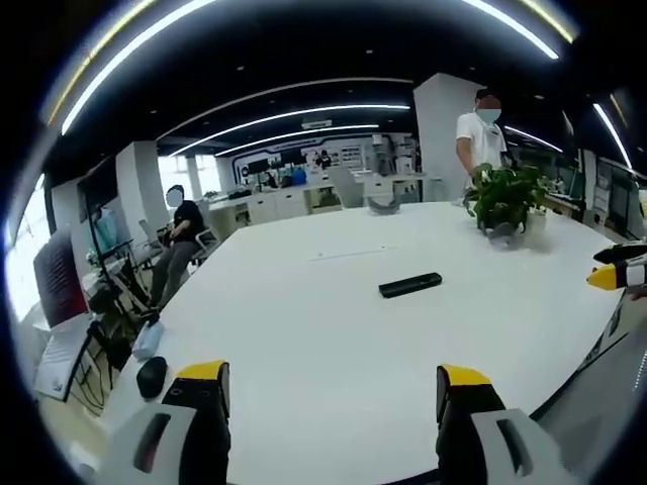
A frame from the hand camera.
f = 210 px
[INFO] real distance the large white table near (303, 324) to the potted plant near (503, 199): 77 centimetres
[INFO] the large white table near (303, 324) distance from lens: 39 centimetres
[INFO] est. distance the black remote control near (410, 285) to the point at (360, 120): 556 centimetres
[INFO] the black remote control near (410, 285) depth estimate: 44 centimetres
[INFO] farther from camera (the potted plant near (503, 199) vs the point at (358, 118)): The point at (358, 118)
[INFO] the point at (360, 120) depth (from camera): 464 centimetres
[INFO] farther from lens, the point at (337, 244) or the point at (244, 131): The point at (244, 131)
